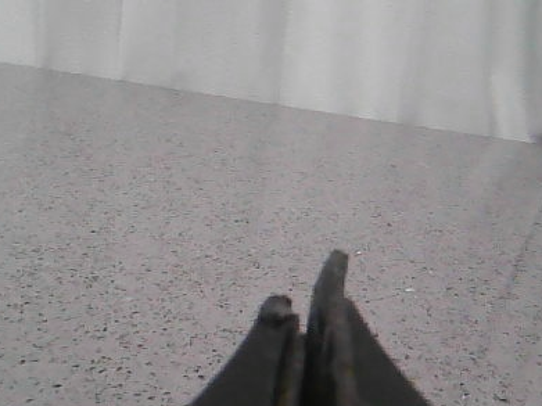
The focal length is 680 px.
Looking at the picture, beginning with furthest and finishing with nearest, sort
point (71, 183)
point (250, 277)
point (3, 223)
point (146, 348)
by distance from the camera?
point (71, 183) > point (3, 223) > point (250, 277) > point (146, 348)

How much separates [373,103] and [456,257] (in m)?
0.38

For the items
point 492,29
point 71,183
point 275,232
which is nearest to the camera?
point 275,232

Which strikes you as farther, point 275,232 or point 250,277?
point 275,232

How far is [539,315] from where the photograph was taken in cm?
36.9

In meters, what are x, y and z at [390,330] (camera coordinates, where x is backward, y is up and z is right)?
(-0.334, -0.063, 0.059)

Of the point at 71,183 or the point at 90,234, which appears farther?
the point at 71,183

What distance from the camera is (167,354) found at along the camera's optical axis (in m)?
0.29

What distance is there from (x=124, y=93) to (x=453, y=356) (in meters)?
0.51

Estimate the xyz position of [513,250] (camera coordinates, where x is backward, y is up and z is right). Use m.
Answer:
(-0.455, -0.032, 0.165)

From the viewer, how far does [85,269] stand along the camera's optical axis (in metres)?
0.36

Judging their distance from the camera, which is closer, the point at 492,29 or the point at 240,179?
the point at 240,179

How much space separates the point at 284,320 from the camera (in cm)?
11.2

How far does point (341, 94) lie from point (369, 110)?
0.04 metres

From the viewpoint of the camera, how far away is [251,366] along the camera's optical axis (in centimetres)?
9.5

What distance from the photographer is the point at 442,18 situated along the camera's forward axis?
735 mm

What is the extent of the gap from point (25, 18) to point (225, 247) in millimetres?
493

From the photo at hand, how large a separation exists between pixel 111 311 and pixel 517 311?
21.5cm

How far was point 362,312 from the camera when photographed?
1.139ft

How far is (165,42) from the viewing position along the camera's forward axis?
2.514 feet

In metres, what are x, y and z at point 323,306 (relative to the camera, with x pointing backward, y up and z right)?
(-0.115, -0.018, 0.009)

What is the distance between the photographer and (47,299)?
32.5 cm

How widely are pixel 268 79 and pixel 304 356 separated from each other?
0.69 m
